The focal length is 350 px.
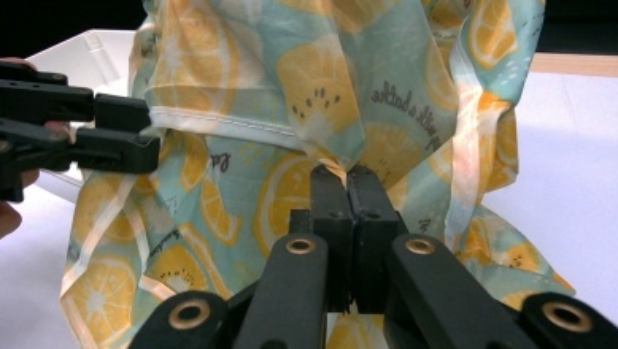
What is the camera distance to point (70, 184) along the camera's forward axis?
35.4 cm

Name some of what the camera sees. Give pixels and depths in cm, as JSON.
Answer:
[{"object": "bag", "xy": [332, 75], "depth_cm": 9.9}]

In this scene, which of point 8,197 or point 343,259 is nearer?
point 343,259

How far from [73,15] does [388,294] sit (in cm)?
153.2

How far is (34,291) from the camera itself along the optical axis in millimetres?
268

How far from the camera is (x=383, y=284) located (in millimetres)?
80

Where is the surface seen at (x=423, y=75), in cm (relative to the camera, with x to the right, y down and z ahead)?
(4.3, -3.8, 13.0)

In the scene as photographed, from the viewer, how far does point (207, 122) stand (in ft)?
0.422

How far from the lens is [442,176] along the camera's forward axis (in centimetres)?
12.7

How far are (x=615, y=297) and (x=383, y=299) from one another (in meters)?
0.196

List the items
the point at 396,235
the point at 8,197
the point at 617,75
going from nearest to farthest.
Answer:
the point at 396,235, the point at 8,197, the point at 617,75

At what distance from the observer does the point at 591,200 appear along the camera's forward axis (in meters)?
0.242

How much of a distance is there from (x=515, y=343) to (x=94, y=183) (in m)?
0.218

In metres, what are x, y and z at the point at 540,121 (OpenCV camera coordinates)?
(0.212, -0.049, 0.312)

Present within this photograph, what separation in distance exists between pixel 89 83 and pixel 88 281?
0.434 metres

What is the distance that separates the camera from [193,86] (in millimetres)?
128

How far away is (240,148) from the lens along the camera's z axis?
0.129 m

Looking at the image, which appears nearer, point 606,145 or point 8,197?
point 8,197
